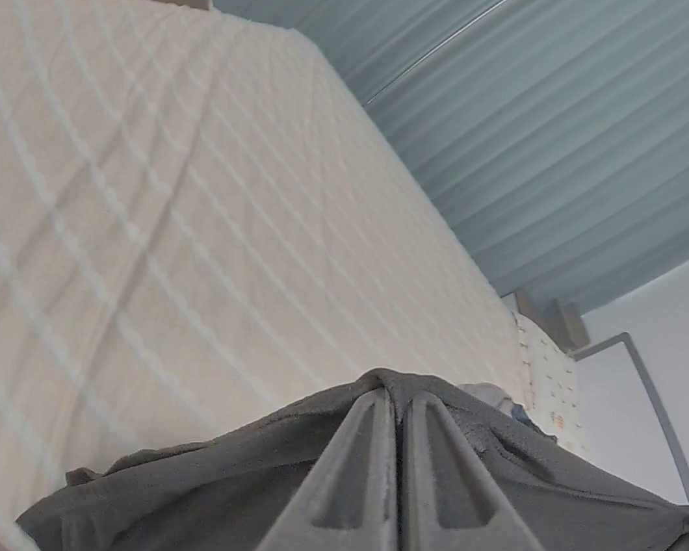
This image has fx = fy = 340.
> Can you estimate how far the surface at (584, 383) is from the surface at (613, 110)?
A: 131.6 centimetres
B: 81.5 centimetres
A
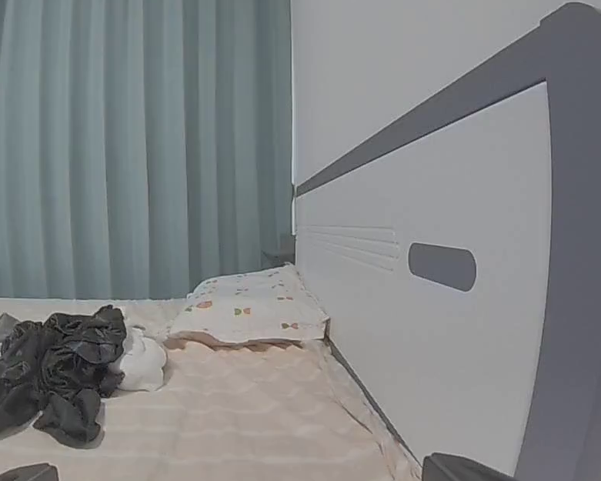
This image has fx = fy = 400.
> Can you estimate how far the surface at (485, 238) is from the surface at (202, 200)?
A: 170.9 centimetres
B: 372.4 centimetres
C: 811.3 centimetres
A
